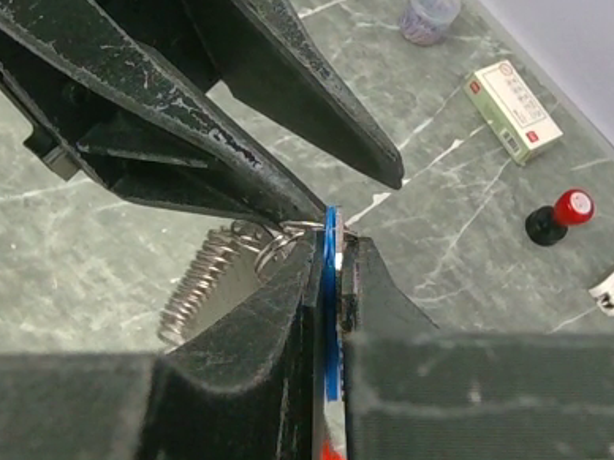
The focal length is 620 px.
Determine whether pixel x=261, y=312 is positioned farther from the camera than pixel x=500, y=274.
no
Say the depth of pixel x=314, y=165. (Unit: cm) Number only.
63
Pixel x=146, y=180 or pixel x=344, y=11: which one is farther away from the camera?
pixel x=344, y=11
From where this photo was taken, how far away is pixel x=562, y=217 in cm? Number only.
61
